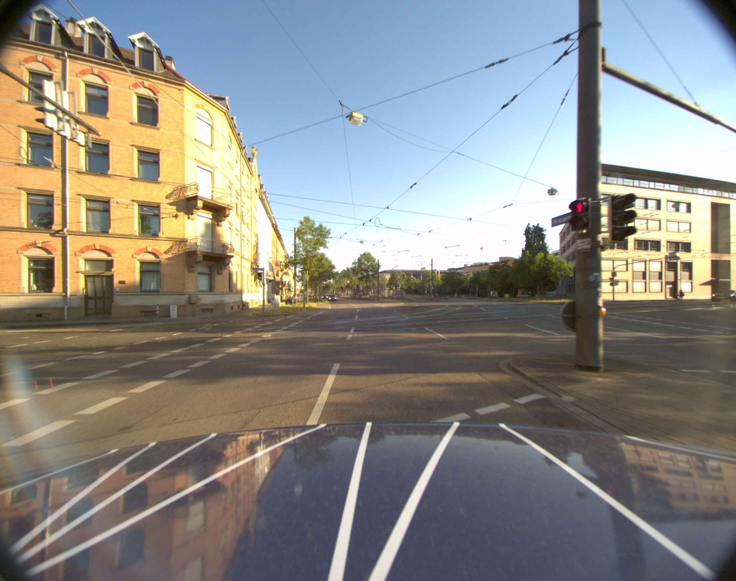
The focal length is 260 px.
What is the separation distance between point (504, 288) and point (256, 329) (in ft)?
209

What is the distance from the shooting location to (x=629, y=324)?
44.8ft

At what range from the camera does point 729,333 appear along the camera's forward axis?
10.8 m

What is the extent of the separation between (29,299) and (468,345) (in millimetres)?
22329

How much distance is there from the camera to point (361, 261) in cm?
5907

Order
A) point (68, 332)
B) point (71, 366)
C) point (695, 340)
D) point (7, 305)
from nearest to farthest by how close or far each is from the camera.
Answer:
point (71, 366)
point (695, 340)
point (68, 332)
point (7, 305)

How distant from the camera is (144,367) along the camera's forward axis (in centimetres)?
611

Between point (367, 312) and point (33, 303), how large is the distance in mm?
19607

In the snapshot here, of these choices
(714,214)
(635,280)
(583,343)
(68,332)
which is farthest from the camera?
(714,214)

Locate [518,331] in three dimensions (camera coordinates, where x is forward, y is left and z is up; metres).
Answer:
(11.54, -6.66, -1.71)

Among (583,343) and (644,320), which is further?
(644,320)

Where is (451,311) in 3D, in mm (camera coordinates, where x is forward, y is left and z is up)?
(24014, -7616, -1715)

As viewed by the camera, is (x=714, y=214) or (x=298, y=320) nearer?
(x=298, y=320)

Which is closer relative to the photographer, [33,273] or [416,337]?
[416,337]

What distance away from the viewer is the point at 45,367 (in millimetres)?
6202

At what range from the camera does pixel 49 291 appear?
1461cm

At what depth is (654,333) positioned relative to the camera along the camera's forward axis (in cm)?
1100

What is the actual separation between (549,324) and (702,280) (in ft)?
199

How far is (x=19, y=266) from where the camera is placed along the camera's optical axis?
13.8m

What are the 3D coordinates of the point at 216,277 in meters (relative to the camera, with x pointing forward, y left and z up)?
(18.68, 11.07, 1.18)

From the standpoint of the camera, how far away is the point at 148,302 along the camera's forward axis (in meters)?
16.0

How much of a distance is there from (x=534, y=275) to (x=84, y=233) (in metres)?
49.1

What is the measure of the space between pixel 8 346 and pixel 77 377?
7.21 m
